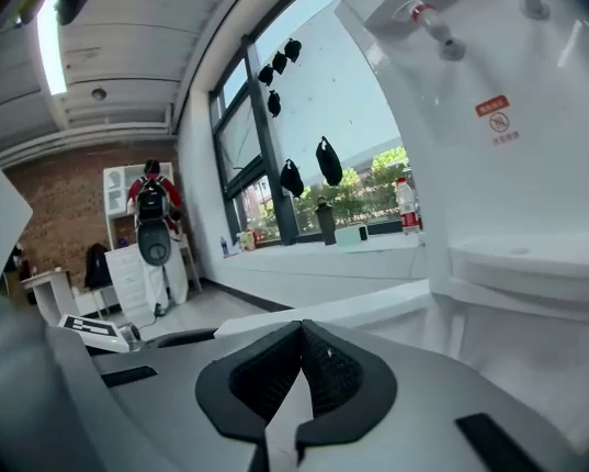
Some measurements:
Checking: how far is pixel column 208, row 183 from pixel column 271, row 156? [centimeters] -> 100.9 centimeters
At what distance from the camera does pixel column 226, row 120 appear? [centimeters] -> 159.3 centimeters
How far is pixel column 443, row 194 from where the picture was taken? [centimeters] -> 12.7 centimeters
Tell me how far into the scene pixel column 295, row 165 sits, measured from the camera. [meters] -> 1.084 meters
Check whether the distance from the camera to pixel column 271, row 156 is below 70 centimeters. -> no
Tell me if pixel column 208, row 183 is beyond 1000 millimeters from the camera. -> yes
